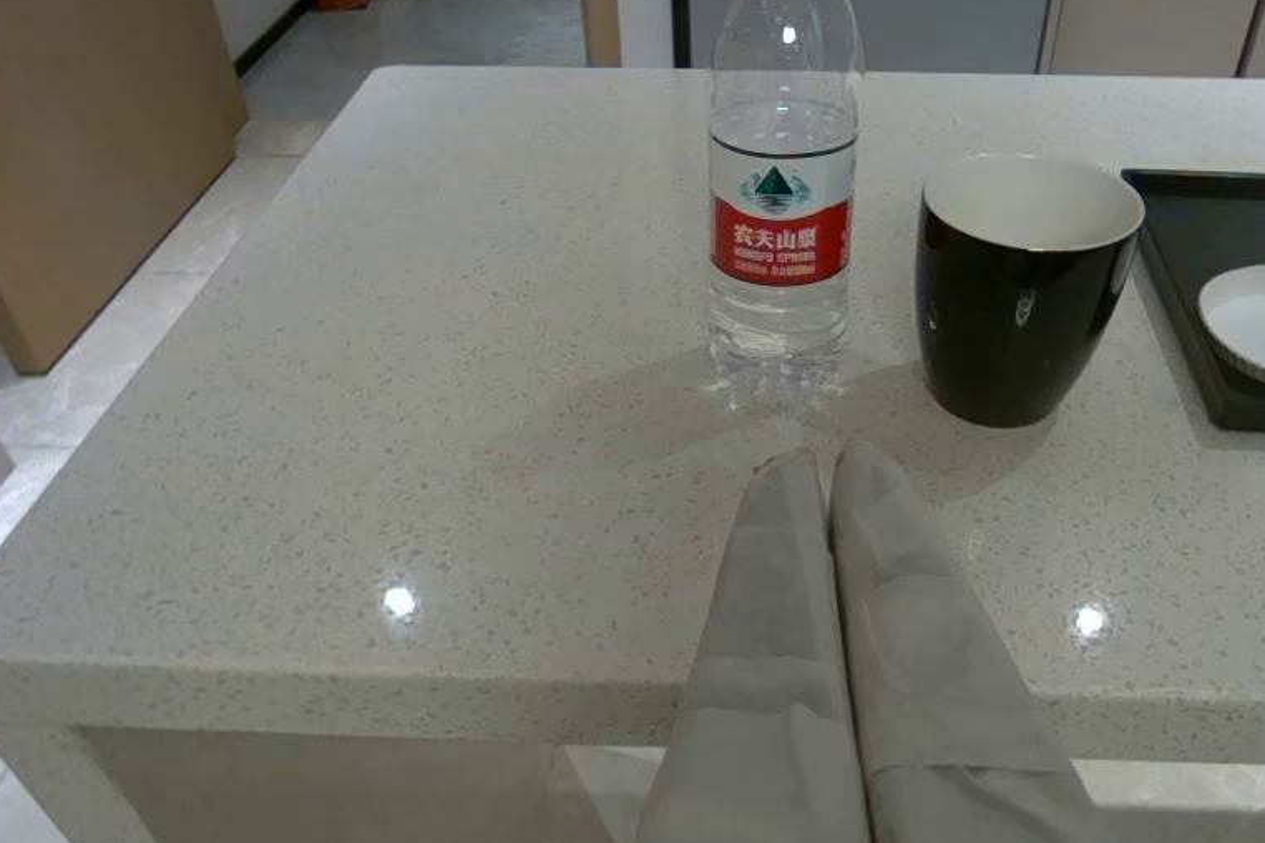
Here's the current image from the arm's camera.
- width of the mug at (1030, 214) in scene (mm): 83
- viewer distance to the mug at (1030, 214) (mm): 484
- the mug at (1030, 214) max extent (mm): 122
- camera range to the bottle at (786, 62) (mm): 415
